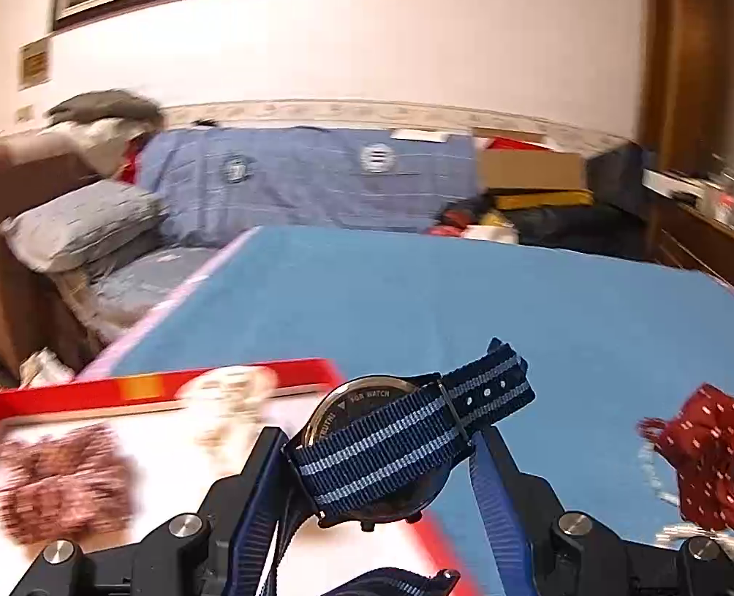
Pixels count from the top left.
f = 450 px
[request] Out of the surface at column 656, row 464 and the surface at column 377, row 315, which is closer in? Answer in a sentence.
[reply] It looks like the surface at column 656, row 464 is nearer.
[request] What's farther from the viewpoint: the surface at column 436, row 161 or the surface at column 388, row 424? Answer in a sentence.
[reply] The surface at column 436, row 161, it's more distant.
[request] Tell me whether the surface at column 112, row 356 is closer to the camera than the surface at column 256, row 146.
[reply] Yes
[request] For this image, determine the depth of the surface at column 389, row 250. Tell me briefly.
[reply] Around 652 mm.
